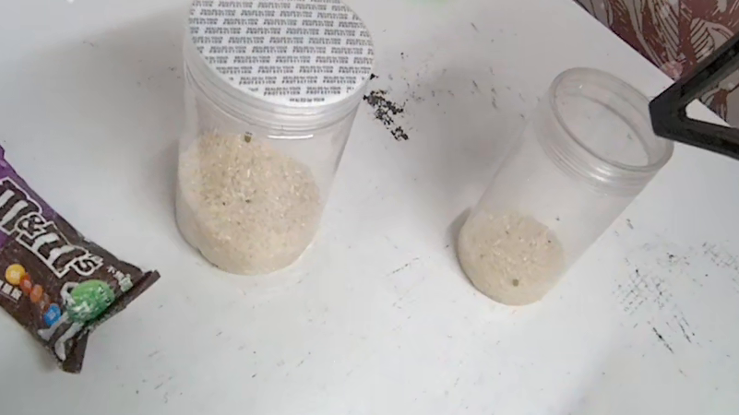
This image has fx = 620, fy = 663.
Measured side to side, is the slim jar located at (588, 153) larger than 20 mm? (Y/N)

Y

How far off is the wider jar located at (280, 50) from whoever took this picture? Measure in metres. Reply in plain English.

The estimated depth of the wider jar located at (280, 50) from the camera is 0.264 m.

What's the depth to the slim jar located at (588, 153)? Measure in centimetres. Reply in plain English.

Relative to the camera, the slim jar located at (588, 153) sits at a depth of 28.3 cm.

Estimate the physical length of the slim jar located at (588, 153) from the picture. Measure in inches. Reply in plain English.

The real-world length of the slim jar located at (588, 153) comes to approximately 5.2 in.

